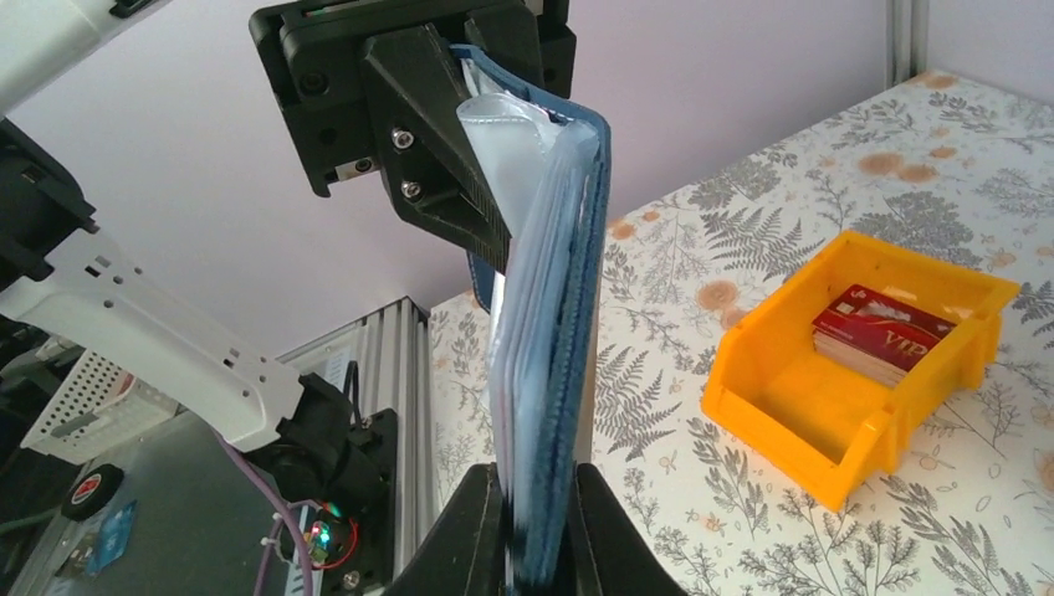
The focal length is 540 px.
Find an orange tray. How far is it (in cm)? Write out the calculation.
Location: (824, 421)
Edge pixels: (760, 452), (948, 264)
Size in pixels = √((948 − 760)² + (452 − 264)²) = 266 px
True size ≈ 18.3 cm
Distance from the camera = focal length × true size / size in pixels = 540 × 18.3 / 266 = 37.2 cm
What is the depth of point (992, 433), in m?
0.353
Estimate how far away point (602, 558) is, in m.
0.060
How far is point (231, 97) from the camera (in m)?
0.583
